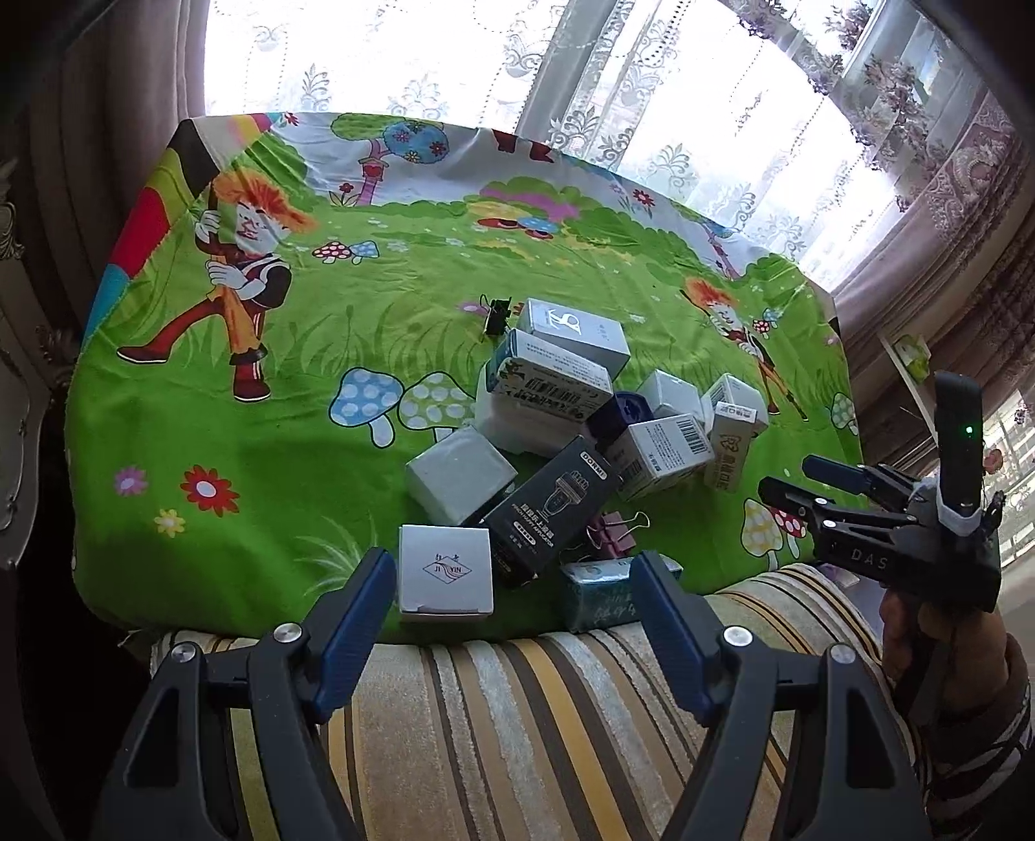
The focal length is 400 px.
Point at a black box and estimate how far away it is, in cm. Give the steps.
Pixel: (548, 512)
Endpoints: (522, 484), (572, 541)
Size in pixels = sqrt((572 - 522)^2 + (541 - 484)^2) = 76 px
True size: about 3.8 cm
Depth = focal length * true size / size in pixels = 400 * 3.8 / 76 = 20.0 cm
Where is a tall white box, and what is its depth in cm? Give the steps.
Pixel: (594, 337)
Endpoints: (525, 302), (629, 357)
Size in pixels = sqrt((629 - 525)^2 + (357 - 302)^2) = 118 px
True size: about 9.1 cm
Depth = focal length * true size / size in pixels = 400 * 9.1 / 118 = 30.8 cm
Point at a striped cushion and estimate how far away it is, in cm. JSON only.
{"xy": [551, 737], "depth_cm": 12.2}
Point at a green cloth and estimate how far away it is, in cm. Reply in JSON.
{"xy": [278, 495], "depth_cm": 19.5}
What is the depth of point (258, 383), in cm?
22.6
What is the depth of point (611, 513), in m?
0.24
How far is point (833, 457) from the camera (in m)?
0.41
